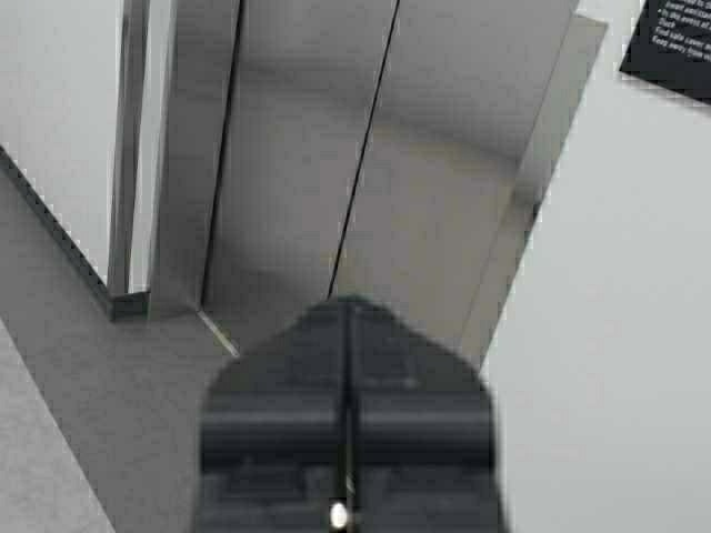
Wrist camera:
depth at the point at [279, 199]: 181 centimetres.
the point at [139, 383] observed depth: 189 centimetres.
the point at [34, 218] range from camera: 249 centimetres.
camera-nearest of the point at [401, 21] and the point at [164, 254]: The point at [401, 21].
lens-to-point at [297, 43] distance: 166 centimetres.
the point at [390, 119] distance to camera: 147 centimetres.
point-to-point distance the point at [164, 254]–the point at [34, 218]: 71 centimetres.
